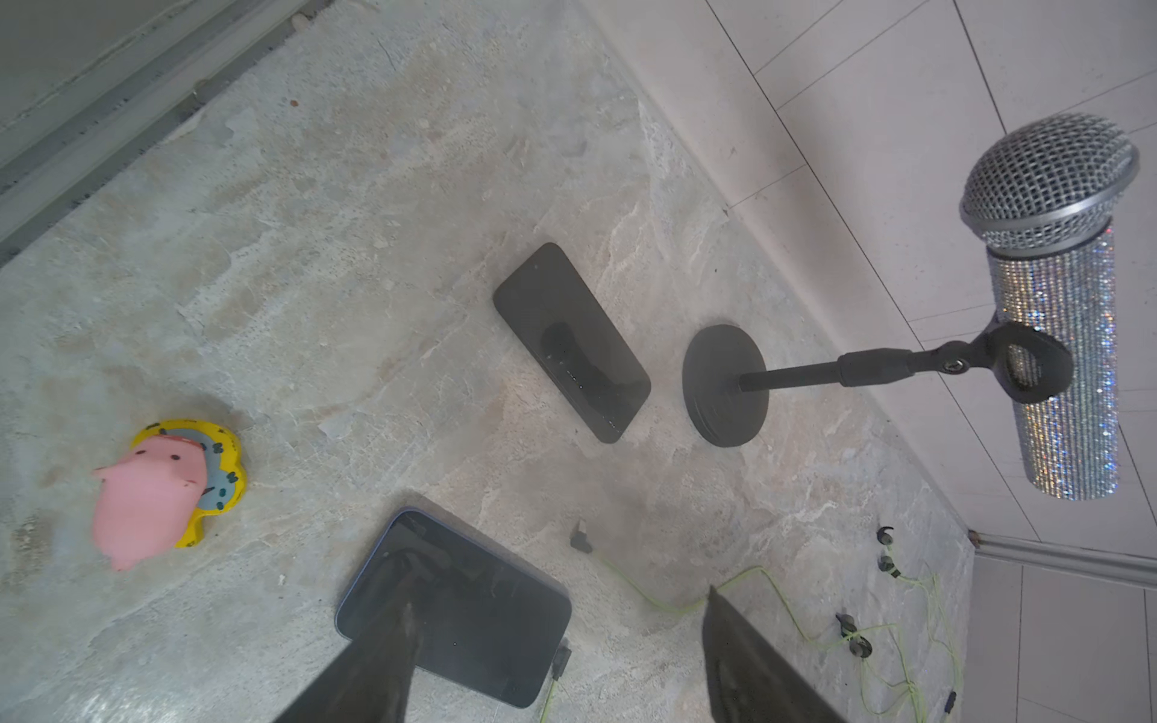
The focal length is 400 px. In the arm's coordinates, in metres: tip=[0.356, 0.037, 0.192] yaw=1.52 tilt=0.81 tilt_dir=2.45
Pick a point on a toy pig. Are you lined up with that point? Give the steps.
Toy pig: pixel (149, 493)
Going straight down, the gripper lands at: (413, 507)
Error right in the image ≈ -0.107 m
Error up in the image ≈ 0.017 m
Image right, in the arm's axes = (cos(yaw), sin(yaw)) = (cos(1.52), sin(1.52)) = (0.051, 0.999)
Image up, in the arm's axes = (-sin(yaw), cos(yaw)) = (-0.999, 0.051)
Move = error right × image right + error up × image up = -0.107 × (0.051, 0.999) + 0.017 × (-0.999, 0.051) = (-0.022, -0.106) m
New position = tip + move = (0.356, 0.037) + (-0.022, -0.106) = (0.334, -0.069) m
Distance to move = √((-0.022)² + (-0.106)²) = 0.108 m
Lined up (within 0.02 m)? 0.108 ≥ 0.02, so no
